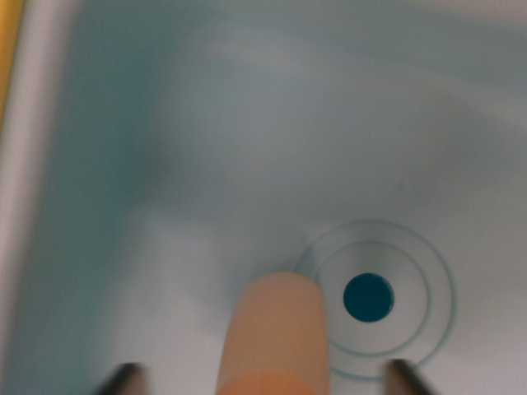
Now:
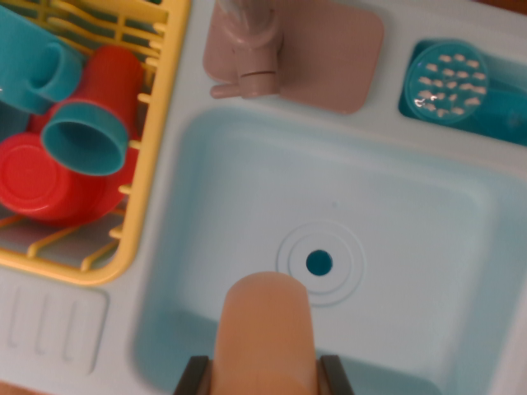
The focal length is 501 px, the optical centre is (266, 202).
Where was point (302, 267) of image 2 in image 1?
[337, 305]
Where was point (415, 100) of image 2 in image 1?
out of view
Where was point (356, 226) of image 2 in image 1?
[439, 229]
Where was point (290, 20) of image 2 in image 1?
out of view
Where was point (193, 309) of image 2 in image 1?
hidden
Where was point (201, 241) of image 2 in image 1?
[147, 259]
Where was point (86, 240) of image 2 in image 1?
out of view
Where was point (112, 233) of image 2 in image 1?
out of view
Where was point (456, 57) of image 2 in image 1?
out of view
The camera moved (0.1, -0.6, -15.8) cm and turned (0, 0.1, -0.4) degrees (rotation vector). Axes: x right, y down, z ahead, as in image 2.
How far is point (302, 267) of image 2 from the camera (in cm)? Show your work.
Match in image 1: (337, 305)
Lens distortion: small
Without the rotation = (337, 305) rotated by (0, -0.1, 0.4) degrees = (335, 305)
Disparity in y = 305 − 267 = 38 px
Pixels from centre = 305 − 202 = 103 px
Depth = (focal length × move down − pixels from centre × move ahead) / disparity = (501 × (-0.6) − 103 × (-15.8)) / 38 = (-300.6 − (-1627.4)) / 38 = 1326.8 / 38 = 34.9 cm
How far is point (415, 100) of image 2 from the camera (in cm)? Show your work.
Match in image 1: out of view, so can't triangulate
Depth ≈ 26.4 cm
